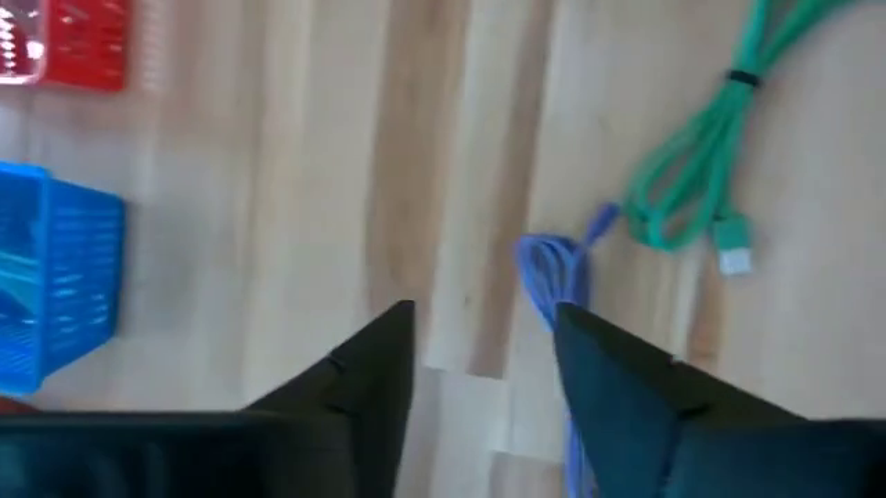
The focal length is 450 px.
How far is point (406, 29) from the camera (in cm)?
24.0
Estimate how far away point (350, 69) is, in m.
0.246
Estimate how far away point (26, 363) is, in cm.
23.0
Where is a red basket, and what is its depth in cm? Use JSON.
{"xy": [62, 35], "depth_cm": 22.0}
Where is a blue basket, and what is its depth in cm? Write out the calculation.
Pixel: (62, 219)
Opposite edges: (62, 181), (62, 367)
Span in the image = 367 - 181 = 186 px
Physical span ≈ 10.0 cm
Distance = focal length × physical span / span in the image = 450 × 10.0 / 186 = 24.2 cm
